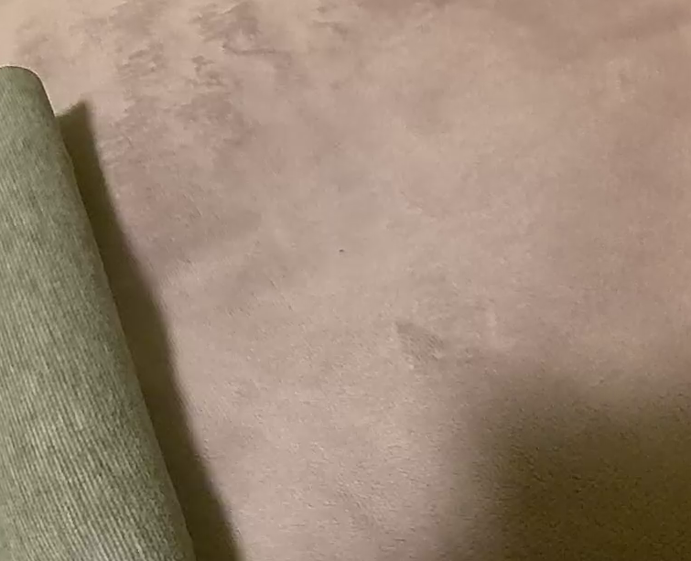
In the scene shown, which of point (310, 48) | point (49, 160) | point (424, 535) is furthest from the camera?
point (310, 48)

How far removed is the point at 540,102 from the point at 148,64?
169mm

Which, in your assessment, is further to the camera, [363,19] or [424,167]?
[363,19]

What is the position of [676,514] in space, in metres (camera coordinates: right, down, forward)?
(0.087, 0.055, 0.152)

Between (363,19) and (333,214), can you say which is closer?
(333,214)

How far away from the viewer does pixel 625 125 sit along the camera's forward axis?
216mm

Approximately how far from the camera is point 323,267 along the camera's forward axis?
21.2 cm

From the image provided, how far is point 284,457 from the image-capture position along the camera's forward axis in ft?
0.599

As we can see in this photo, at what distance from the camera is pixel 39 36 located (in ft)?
1.088

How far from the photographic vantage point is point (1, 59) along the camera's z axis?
33.2 cm

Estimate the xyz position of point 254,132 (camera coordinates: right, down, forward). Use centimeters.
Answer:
(-3.3, -5.6, 25.0)

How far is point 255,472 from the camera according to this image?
0.182m

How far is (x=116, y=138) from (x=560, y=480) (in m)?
0.212

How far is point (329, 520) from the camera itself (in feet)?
0.560

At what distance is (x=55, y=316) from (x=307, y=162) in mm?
103

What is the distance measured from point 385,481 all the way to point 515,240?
0.083m

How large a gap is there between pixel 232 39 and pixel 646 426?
22.5 centimetres

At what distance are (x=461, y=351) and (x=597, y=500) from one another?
55mm

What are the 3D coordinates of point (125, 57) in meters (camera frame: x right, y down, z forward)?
(-0.099, -0.109, 0.296)

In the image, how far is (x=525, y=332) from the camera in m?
0.186

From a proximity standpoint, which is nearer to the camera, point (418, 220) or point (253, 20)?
point (418, 220)

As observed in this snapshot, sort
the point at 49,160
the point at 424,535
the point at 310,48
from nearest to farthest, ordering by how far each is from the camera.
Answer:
the point at 424,535, the point at 49,160, the point at 310,48

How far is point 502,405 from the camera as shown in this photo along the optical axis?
0.177 m
